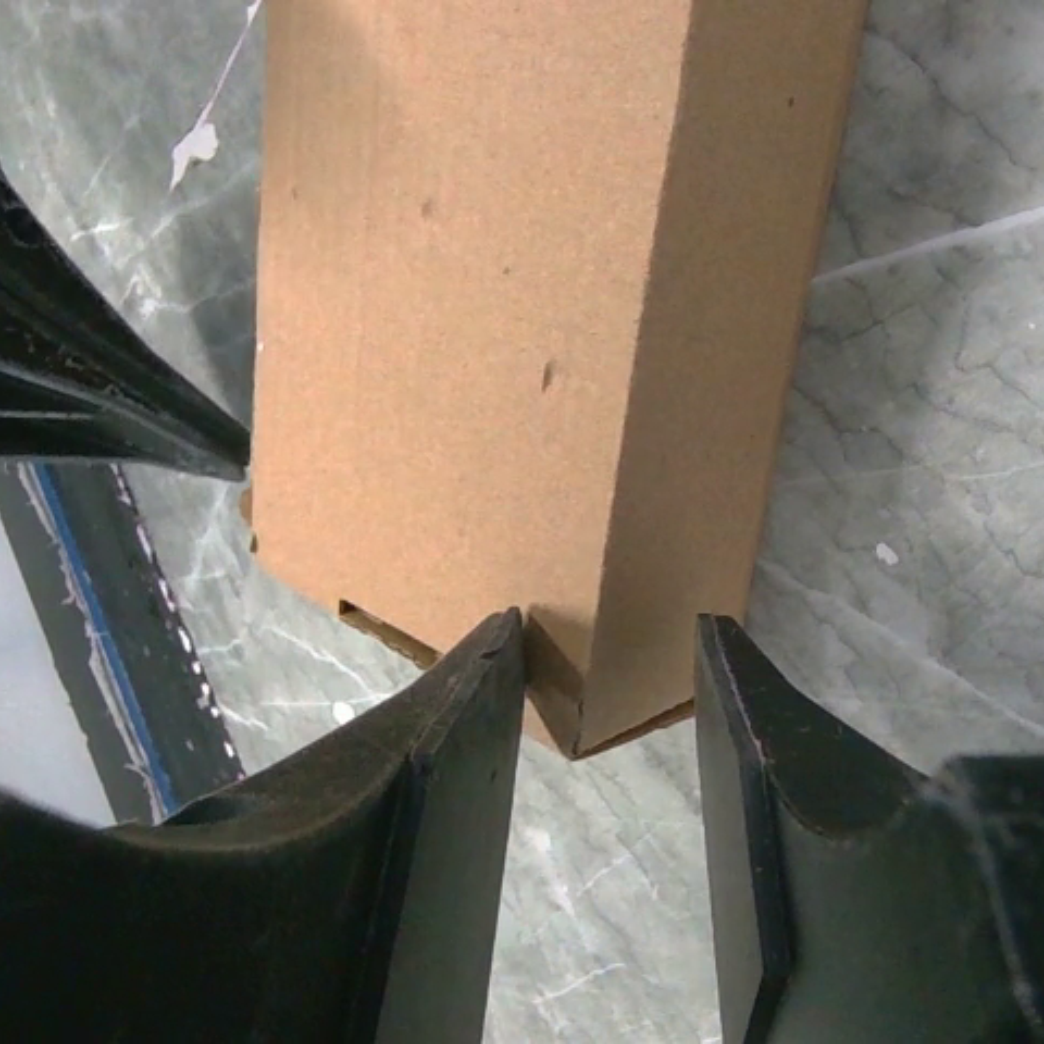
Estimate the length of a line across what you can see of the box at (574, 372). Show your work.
True span ≈ 9.9 cm
Endpoints: (259, 360), (787, 381)
Span in pixels = √((787 − 259)² + (381 − 360)²) = 528 px
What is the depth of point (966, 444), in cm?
15.1
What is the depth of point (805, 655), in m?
0.176
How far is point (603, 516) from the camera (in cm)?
13.4
